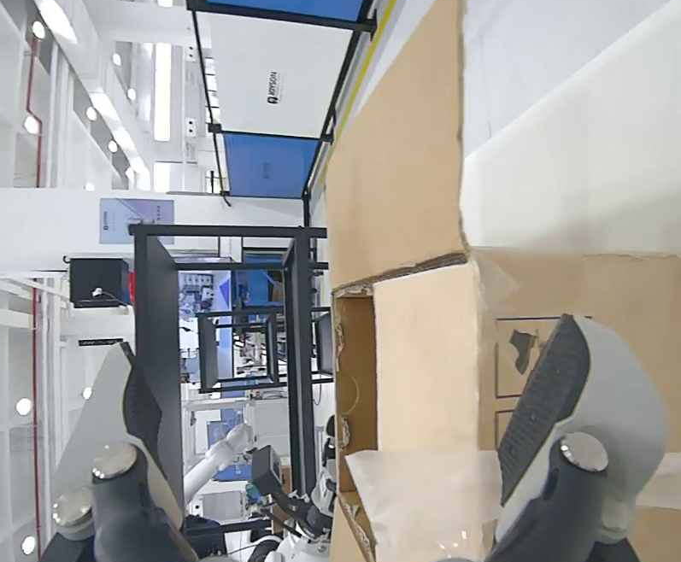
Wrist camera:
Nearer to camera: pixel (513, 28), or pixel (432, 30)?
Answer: pixel (432, 30)
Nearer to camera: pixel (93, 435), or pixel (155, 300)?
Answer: pixel (93, 435)
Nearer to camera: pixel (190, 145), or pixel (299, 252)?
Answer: pixel (299, 252)
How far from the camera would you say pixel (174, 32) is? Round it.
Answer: 509 cm
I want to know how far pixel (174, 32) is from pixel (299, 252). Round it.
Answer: 545 cm
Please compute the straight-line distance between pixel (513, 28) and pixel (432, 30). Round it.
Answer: 142 cm
